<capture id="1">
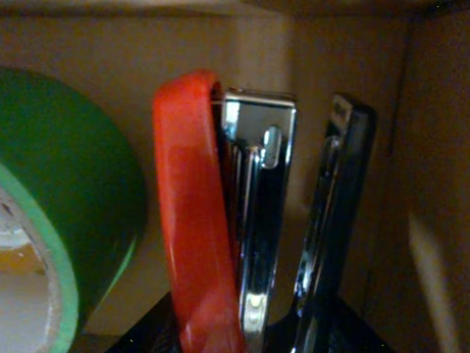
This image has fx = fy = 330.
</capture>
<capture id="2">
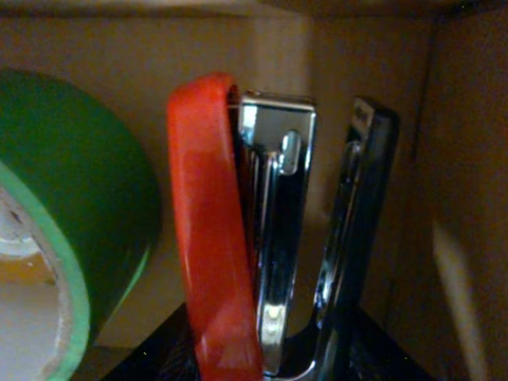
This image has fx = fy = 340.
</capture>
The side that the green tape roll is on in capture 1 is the left.
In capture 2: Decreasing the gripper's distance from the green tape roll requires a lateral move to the left.
